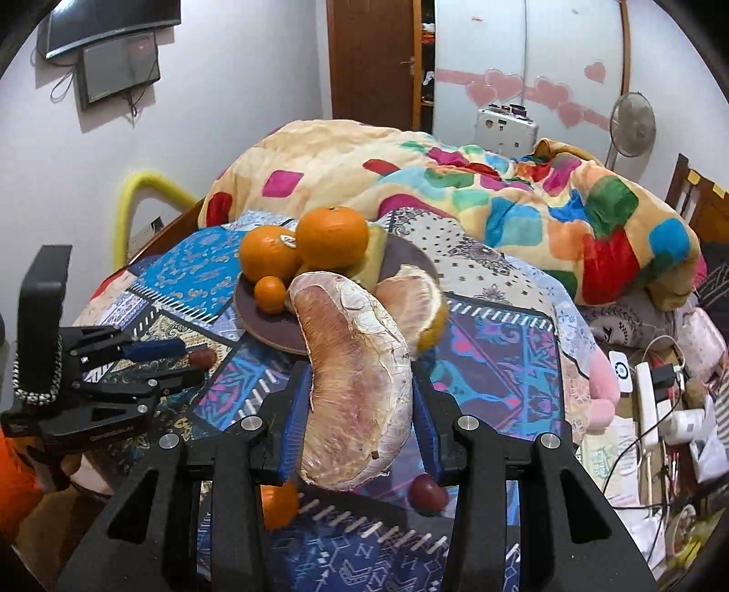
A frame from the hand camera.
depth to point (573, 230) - 41.8 centimetres.
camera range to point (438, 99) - 150.8 centimetres.
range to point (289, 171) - 60.2 centimetres.
